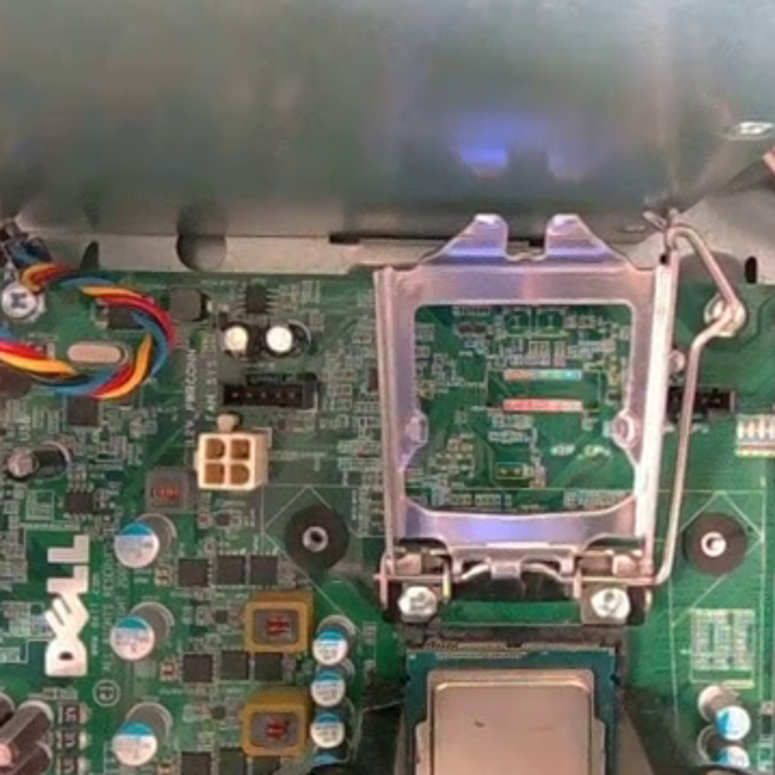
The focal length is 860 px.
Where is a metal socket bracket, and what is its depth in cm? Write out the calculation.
Position in the image: (579, 270)
Edges: (382, 408), (665, 404)
Size in pixels = √((665 − 382)² + (408 − 404)²) = 283 px
Physical size ≈ 4.7 cm
Distance = focal length × physical size ÷ size in pixels = 860 × 4.7 ÷ 283 = 14.3 cm
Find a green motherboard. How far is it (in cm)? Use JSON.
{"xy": [521, 383], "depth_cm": 16.2}
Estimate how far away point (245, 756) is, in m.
0.16
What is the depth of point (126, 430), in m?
0.16
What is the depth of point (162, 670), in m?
0.16
